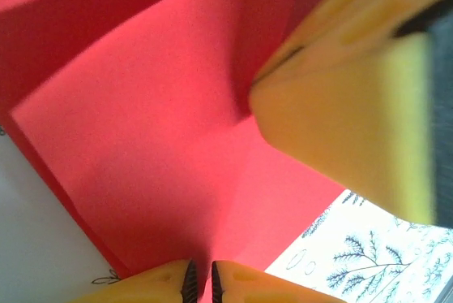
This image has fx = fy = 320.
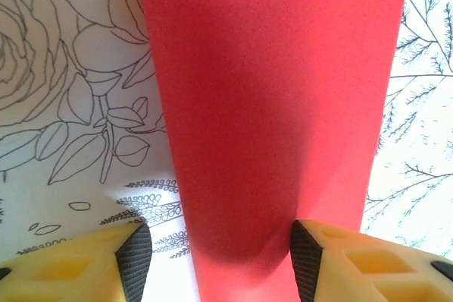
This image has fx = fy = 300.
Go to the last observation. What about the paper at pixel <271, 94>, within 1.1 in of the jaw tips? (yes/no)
No.
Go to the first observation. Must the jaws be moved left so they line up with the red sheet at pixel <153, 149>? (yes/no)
Yes.
